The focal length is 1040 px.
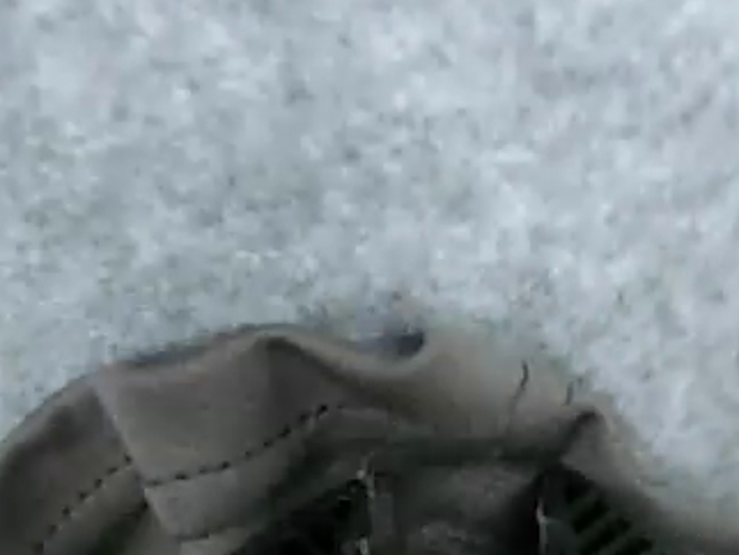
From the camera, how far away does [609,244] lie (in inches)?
4.44

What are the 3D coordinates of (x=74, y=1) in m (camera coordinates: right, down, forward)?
(-0.029, -0.027, 0.107)

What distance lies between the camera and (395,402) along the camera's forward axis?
119 mm

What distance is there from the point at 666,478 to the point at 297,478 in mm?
44

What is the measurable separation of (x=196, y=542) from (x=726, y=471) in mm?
65

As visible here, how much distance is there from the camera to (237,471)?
0.405 ft

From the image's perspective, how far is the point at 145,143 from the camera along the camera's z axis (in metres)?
0.113

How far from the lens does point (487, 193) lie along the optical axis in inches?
4.40

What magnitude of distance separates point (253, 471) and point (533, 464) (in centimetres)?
3.3

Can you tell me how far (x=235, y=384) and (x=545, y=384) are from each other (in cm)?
3.5

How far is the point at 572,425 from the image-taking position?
0.119m

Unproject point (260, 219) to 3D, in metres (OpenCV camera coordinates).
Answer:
(-0.012, -0.006, 0.115)

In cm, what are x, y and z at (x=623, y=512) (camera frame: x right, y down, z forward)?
(2.7, 2.5, 11.0)

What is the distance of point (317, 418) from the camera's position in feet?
0.399

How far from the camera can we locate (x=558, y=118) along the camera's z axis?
0.354 ft

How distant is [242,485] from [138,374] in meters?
0.018

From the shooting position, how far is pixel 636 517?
109mm
